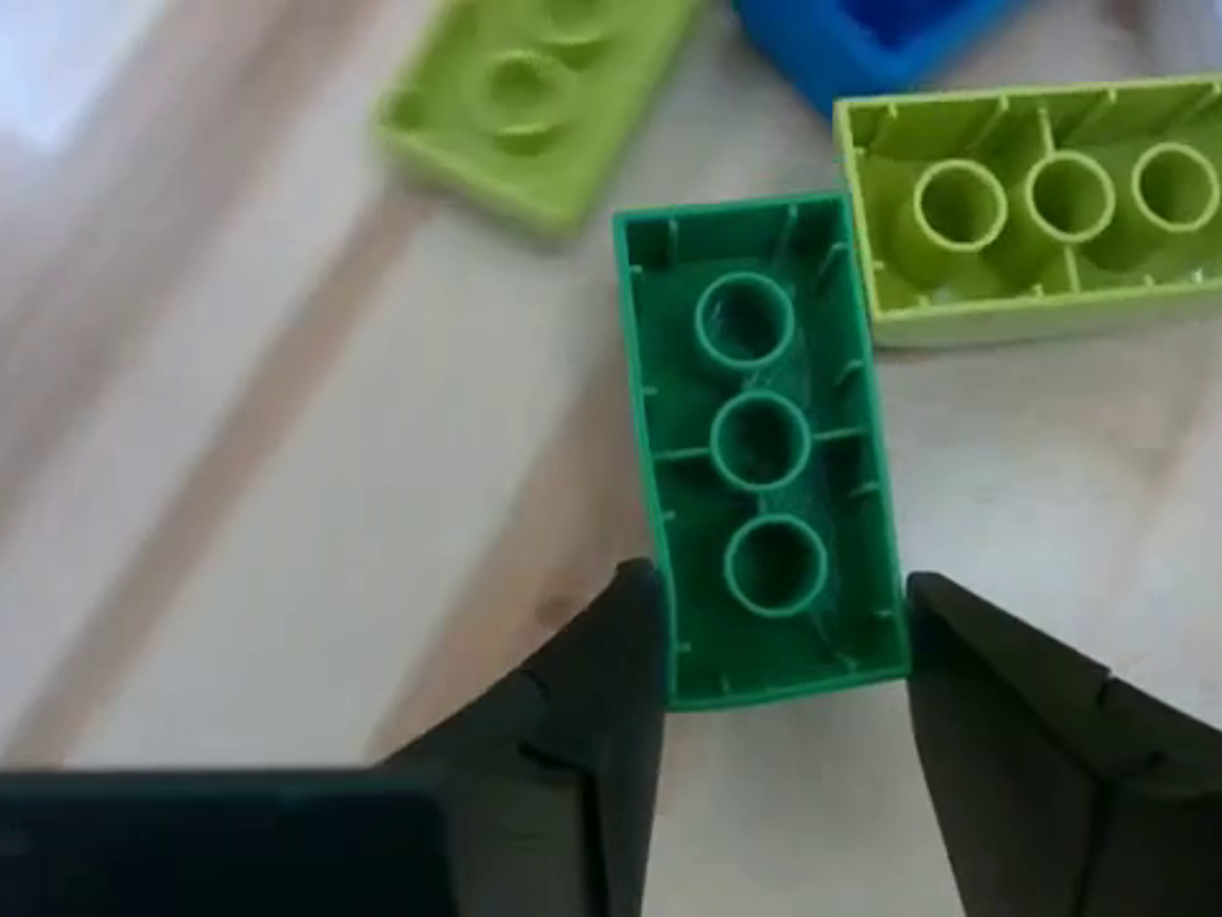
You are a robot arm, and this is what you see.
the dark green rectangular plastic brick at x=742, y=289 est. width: 0.030 m
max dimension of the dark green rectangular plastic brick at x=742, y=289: 0.061 m
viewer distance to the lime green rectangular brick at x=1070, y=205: 0.113 m
